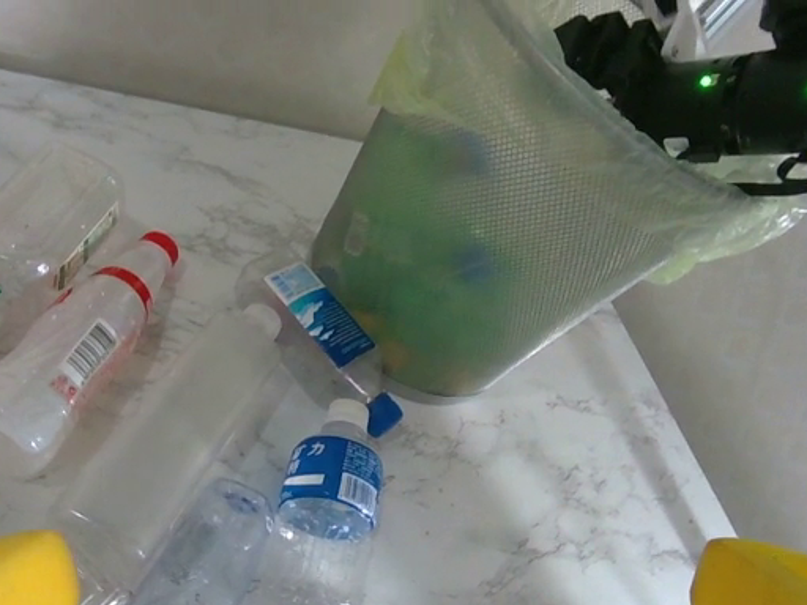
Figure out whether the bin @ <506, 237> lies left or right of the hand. right
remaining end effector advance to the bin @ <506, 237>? ~0.300 meters
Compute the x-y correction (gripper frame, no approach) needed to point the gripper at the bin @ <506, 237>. right by 0.072 meters and down by 0.039 meters
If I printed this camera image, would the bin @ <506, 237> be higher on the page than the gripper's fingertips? yes
